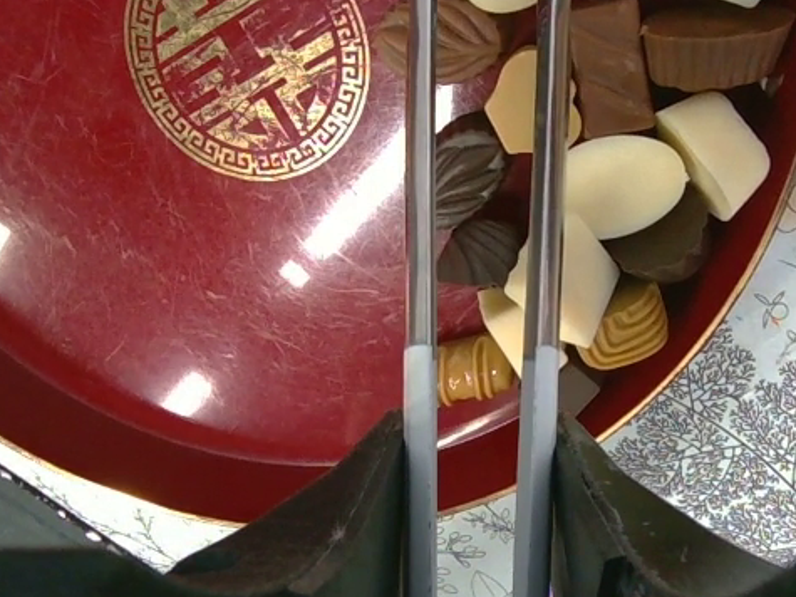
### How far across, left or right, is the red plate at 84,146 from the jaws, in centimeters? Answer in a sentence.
I need to move sideways to line up with the red plate at 84,146, and the move is 12.1cm to the left.

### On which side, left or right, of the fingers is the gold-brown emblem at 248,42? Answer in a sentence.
To center on the gold-brown emblem at 248,42, the arm must translate left.

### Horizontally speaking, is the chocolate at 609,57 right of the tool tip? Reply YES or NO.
YES

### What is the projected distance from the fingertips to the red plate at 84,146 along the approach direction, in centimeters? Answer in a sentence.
Along the tool axis, the red plate at 84,146 sits beyond the tool tip by 10.2cm.

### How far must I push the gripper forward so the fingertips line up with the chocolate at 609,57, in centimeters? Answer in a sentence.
Projected onto the approach axis, the distance from the fingertips to the chocolate at 609,57 comes to 9.0cm.

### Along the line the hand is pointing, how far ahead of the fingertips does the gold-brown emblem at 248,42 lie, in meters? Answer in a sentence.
To be level with the gold-brown emblem at 248,42, the gripper must still advance 0.110m.

